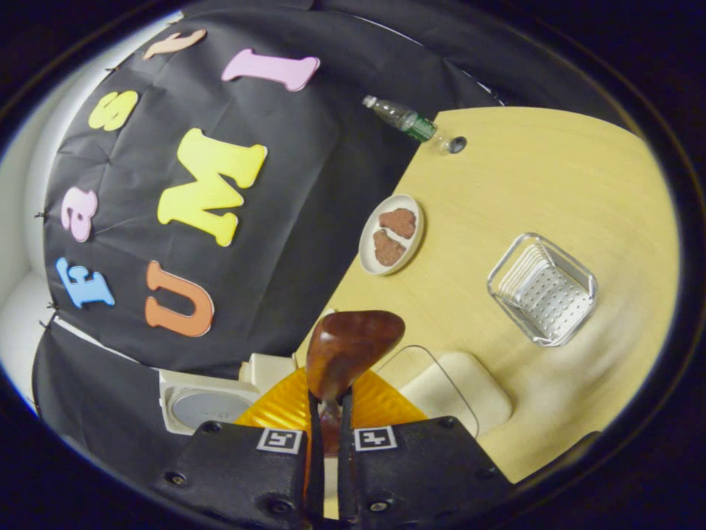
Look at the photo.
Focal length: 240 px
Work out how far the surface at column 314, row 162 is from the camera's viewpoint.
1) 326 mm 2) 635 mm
2)

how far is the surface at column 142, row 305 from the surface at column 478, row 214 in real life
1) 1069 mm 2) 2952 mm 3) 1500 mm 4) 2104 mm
1)

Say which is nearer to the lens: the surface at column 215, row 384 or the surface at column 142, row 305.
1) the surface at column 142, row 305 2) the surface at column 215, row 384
2)

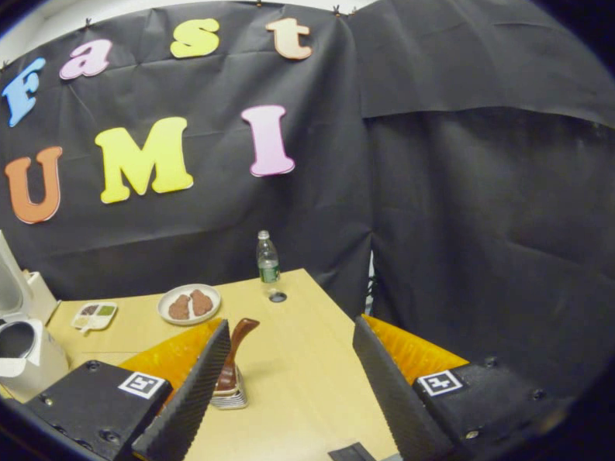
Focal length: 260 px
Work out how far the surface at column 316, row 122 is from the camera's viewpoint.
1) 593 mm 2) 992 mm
2)

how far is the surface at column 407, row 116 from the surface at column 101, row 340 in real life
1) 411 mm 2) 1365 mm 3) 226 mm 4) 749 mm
2)

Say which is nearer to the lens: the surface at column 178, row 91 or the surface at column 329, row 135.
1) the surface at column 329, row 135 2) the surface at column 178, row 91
2)

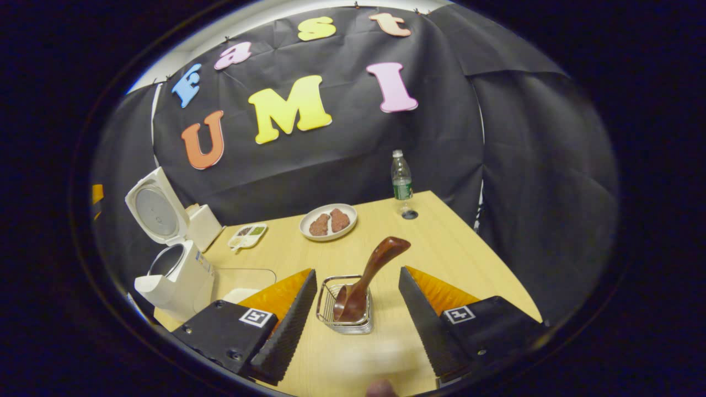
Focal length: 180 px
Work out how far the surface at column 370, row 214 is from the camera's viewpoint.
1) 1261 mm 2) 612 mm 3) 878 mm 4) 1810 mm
2)

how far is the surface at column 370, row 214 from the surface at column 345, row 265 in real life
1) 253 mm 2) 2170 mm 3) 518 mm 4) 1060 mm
1)

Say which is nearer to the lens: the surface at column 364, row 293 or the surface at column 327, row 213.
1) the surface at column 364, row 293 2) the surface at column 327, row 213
1)

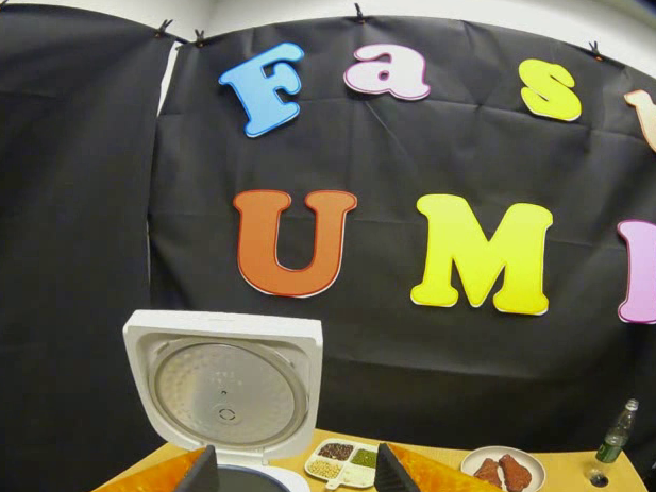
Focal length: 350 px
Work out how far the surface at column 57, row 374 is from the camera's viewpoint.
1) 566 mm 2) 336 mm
1)

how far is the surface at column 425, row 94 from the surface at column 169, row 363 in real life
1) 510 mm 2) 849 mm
2)

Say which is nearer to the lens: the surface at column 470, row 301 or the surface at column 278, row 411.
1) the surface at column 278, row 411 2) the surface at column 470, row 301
1)

